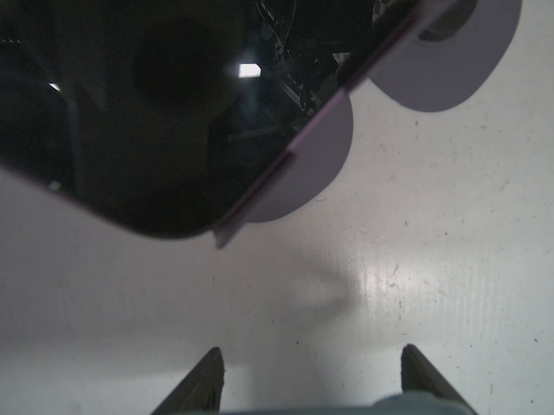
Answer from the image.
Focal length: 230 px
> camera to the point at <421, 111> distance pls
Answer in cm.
11.1
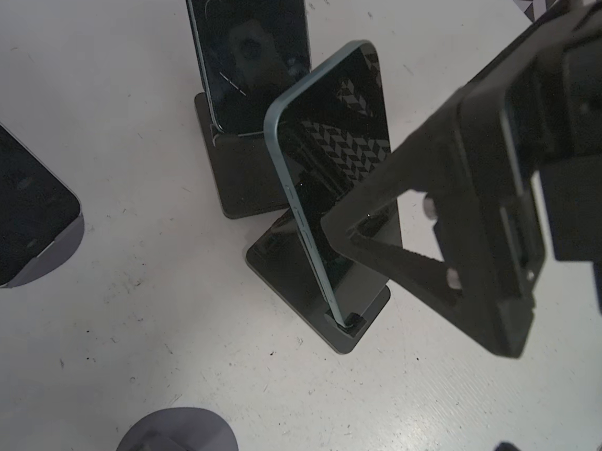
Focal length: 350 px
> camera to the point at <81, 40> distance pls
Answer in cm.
33.3
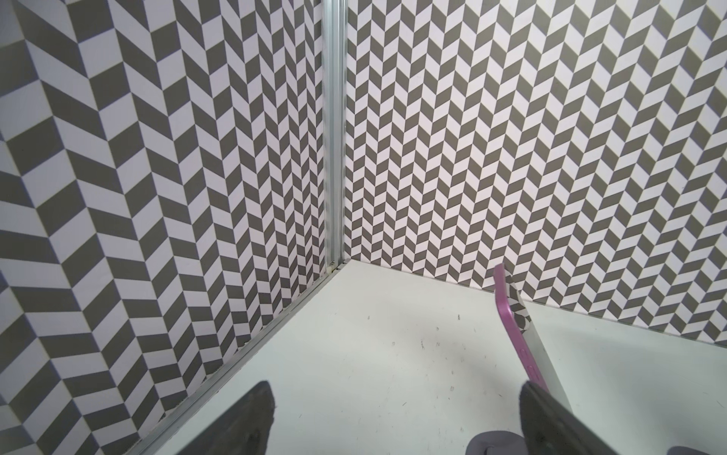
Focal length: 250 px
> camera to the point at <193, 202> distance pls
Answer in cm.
26.0
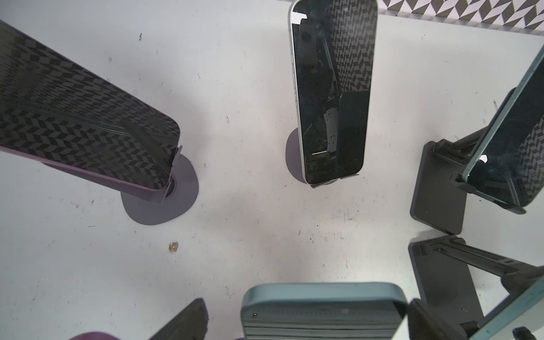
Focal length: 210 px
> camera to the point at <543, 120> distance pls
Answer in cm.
16.4
